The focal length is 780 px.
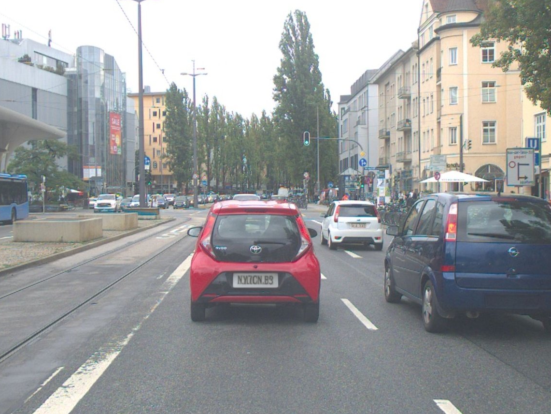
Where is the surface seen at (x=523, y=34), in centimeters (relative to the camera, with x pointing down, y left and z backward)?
(-540, -815, -2570)

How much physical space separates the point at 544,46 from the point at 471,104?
50910 millimetres

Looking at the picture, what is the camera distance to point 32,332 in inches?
343

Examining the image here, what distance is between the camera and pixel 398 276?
11534mm

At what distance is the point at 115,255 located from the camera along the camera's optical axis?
66.7ft

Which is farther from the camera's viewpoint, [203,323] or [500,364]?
[203,323]

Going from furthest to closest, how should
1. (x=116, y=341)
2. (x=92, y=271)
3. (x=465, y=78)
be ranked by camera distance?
1. (x=465, y=78)
2. (x=92, y=271)
3. (x=116, y=341)

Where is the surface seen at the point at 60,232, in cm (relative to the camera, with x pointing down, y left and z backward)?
(76, 662, -2389)

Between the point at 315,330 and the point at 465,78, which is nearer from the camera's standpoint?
the point at 315,330

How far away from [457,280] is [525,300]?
0.76 metres

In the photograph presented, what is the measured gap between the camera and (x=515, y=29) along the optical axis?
103 feet

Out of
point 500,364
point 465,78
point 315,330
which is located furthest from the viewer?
point 465,78

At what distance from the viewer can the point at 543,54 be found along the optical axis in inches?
1120

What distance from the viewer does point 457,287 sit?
334 inches

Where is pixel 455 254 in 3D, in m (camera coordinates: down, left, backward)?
(0.49, -1.96, -8.52)

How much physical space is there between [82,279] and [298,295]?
6562mm

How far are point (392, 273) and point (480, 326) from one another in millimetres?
2440

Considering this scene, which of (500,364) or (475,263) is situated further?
(475,263)

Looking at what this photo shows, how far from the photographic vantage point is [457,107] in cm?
7830

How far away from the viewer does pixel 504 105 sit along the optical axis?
77.5m

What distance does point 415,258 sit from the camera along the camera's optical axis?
10104 mm

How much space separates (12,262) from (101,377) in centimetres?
1106

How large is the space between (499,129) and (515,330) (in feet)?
236
